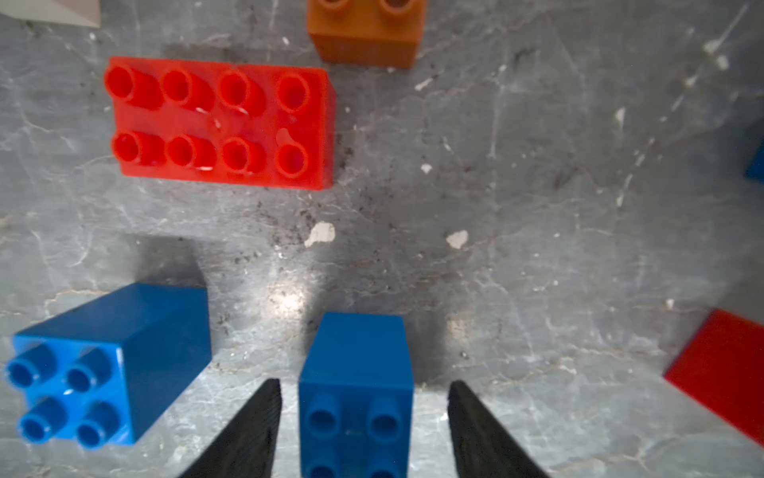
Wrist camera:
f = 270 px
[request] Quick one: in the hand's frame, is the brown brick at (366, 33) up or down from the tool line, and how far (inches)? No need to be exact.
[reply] It's 4 inches up.
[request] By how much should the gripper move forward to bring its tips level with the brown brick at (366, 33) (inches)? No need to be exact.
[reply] Around 1 inch.
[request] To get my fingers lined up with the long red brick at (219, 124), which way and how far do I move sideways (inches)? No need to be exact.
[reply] Left by 2 inches.
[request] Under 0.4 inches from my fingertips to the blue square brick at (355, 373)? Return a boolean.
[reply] False
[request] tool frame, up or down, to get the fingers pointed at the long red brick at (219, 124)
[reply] It's up.
